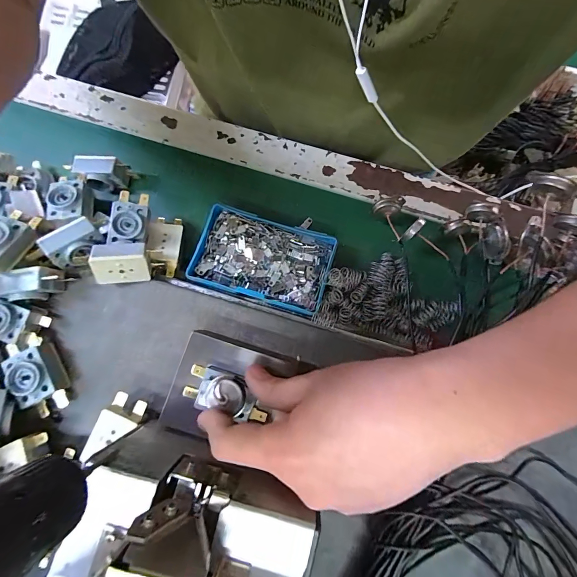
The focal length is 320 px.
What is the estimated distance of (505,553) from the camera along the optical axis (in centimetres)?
23.9

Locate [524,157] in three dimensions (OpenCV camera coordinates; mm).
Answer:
(494, -274, 622)

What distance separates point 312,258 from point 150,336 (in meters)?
0.148

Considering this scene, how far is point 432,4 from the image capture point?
0.179m

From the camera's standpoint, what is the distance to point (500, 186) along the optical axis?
2.050 feet

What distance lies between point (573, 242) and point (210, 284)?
28.6 cm

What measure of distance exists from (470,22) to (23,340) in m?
0.385

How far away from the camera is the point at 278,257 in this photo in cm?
29.8

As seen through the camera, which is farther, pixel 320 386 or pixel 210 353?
pixel 210 353

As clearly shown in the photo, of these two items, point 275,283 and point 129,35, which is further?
point 129,35

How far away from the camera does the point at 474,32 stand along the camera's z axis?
19.3 centimetres

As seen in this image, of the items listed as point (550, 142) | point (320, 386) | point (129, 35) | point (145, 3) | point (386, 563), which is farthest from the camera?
point (550, 142)

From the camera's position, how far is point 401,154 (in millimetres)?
331

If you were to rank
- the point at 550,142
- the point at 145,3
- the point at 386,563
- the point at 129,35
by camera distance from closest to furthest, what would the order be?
the point at 386,563, the point at 145,3, the point at 129,35, the point at 550,142

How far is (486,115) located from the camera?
248mm

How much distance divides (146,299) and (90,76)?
45.0cm

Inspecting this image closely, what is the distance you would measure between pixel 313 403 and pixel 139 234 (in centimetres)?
19.9

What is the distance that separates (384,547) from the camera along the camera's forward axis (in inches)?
8.93

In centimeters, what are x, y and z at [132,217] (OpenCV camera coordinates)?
(-12.7, -6.0, 27.3)

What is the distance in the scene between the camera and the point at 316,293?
0.282 metres

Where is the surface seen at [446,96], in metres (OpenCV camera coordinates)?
(0.132, -0.162, 0.250)

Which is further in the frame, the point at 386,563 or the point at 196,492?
the point at 386,563

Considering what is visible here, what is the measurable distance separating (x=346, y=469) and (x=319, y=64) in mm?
293
